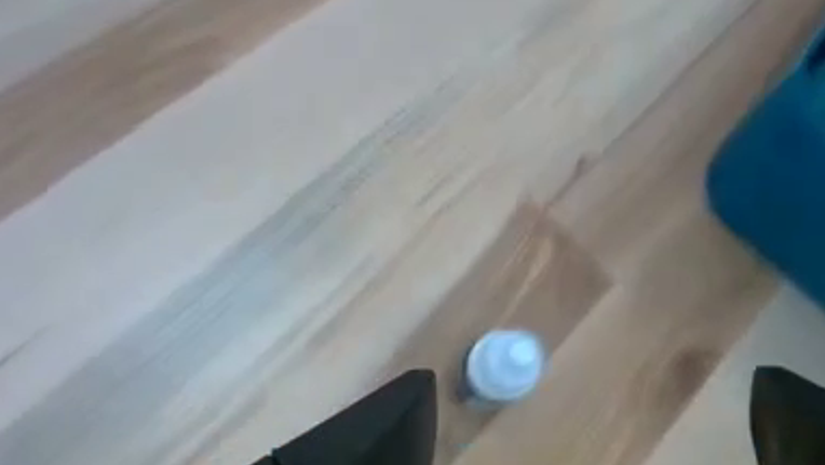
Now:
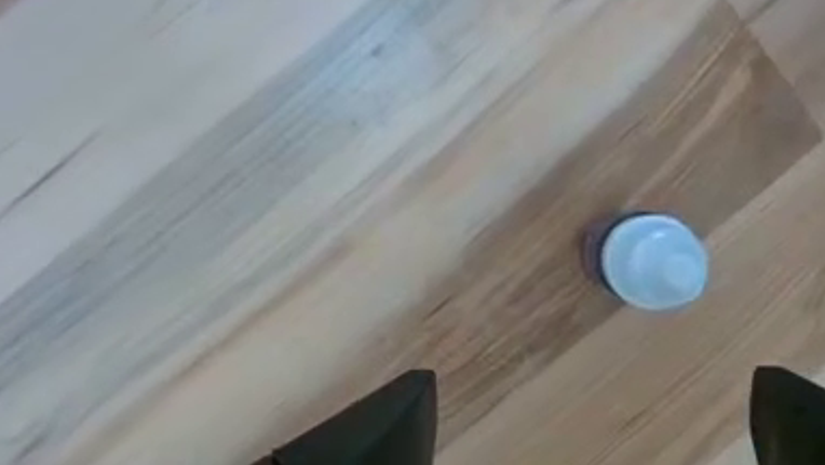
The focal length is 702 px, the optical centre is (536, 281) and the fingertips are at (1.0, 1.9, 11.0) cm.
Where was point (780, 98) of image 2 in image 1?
[580, 257]
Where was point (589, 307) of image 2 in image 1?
[462, 428]
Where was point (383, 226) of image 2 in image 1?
[288, 382]
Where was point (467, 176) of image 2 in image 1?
[353, 337]
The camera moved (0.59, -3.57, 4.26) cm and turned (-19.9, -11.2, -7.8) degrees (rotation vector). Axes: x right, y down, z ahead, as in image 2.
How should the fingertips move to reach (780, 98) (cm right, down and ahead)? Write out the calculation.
In image 1: (580, 257)
Lens distortion: small
Corrected for the turn = (580, 257) rotated by (19.9, 11.2, 7.8) degrees = (752, 11)
Parallax in y = 11 - 98 = -87 px
Pixels from centre = 11 - 281 = -270 px
Depth = (focal length · move down - pixels from centre · move ahead) / parallax = (702 · (-3.57) - (-270) · 4.26) / (-87) = (-2506.14 - (-1150.2)) / (-87) = -1355.94 / (-87) = 15.6 cm
Right of the camera = (x - centre x) · depth / focal length = (780 - 536) · 15.6 / 702 = 5.4 cm
Down from the camera = (y - centre y) · depth / focal length = (98 - 281) · 15.6 / 702 = -4.1 cm
From the fingertips = (right, down, depth) - fingertips = (5.4, -4.1, 15.6) - (1.0, 1.9, 11.0) = (4.4, -6.0, 4.6) cm
Between the fingers? no
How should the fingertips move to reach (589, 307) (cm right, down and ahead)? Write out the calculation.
In image 1: (462, 428)
Lens distortion: small
Corrected for the turn = (462, 428) rotated by (19.9, 11.2, 7.8) degrees = (598, 179)
Parallax in y = 179 - 307 = -128 px
Pixels from centre = 179 - 281 = -102 px
Depth = (focal length · move down - pixels from centre · move ahead) / parallax = (702 · (-3.57) - (-102) · 4.26) / (-128) = (-2506.14 - (-434.52)) / (-128) = -2071.62 / (-128) = 16.2 cm
Right of the camera = (x - centre x) · depth / focal length = (589 - 536) · 16.2 / 702 = 1.2 cm
Down from the camera = (y - centre y) · depth / focal length = (307 - 281) · 16.2 / 702 = 0.6 cm
From the fingertips = (right, down, depth) - fingertips = (1.2, 0.6, 16.2) - (1.0, 1.9, 11.0) = (0.2, -1.3, 5.2) cm
Between the fingers? no
